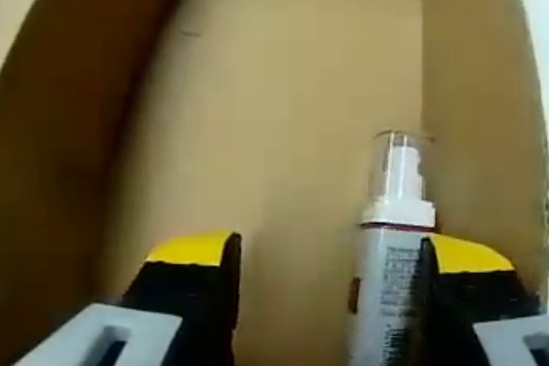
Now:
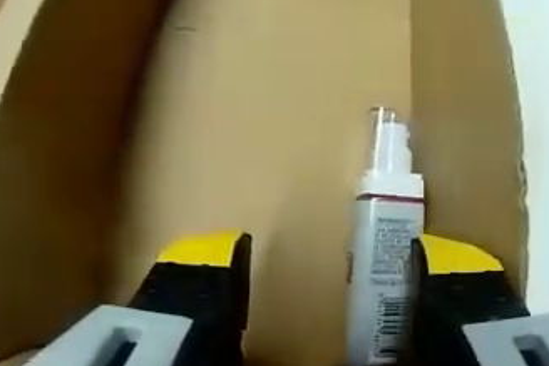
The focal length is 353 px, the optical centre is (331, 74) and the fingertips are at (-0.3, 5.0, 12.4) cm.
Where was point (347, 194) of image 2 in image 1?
[352, 211]
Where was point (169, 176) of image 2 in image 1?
[165, 180]
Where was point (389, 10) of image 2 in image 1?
[401, 22]
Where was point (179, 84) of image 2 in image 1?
[181, 89]
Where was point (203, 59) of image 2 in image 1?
[207, 64]
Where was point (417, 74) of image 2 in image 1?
[429, 90]
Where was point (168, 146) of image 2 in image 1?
[165, 150]
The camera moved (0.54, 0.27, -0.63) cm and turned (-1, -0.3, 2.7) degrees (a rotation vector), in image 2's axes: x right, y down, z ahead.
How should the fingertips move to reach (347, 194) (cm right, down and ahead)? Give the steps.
In image 1: (352, 211)
Lens distortion: too large to triangulate
Depth by eye: about 16.0 cm
Right of the camera: about 0.7 cm
Down from the camera: about 5.7 cm
From the fingertips = (right, down, depth) - fingertips = (0.7, 5.7, 16.0) - (-0.3, 5.0, 12.4) = (1.0, 0.7, 3.6) cm
Between the fingers? no
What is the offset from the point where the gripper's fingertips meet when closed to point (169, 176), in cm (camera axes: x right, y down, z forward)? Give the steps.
In image 1: (165, 180)
Lens distortion: too large to triangulate
Depth by eye: about 15.2 cm
Right of the camera: about -7.8 cm
Down from the camera: about 4.9 cm
From the fingertips = (right, down, depth) - fingertips = (-7.8, 4.9, 15.2) - (-0.3, 5.0, 12.4) = (-7.5, -0.1, 2.8) cm
Between the fingers? no
